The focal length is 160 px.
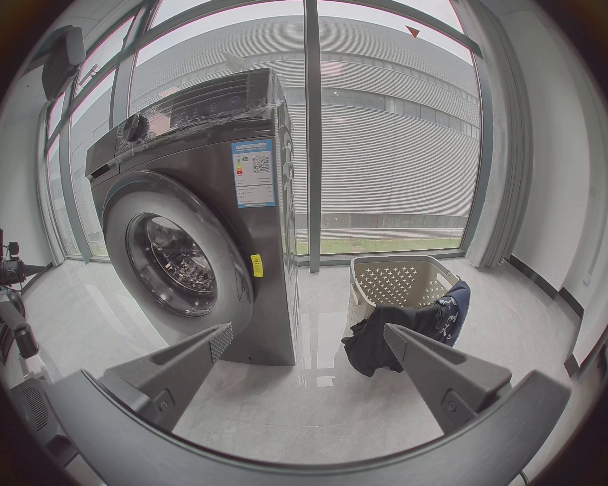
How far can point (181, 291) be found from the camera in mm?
433

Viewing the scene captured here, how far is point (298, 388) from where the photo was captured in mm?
459

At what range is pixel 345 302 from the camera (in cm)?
84.8

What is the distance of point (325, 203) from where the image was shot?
105.9cm

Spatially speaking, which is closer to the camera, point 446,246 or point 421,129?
point 421,129

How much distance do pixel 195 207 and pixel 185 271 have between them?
0.297 metres

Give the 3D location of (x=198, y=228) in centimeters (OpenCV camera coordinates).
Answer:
(-18.2, -2.5, 25.5)

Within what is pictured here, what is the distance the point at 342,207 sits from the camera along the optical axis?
1.074m

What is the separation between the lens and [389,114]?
80.6 cm

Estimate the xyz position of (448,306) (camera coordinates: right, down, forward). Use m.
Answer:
(0.398, 0.176, 0.347)

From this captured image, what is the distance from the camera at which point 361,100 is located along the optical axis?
77.3cm

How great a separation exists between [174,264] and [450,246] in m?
1.959

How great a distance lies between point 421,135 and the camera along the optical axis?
33.55 inches

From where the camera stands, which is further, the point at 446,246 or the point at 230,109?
the point at 446,246

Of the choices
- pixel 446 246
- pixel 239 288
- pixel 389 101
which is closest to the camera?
pixel 239 288

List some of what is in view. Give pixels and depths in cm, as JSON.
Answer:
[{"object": "laundry basket", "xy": [399, 282], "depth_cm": 63.2}]

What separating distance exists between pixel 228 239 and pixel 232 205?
61mm

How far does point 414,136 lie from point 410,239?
0.783 meters
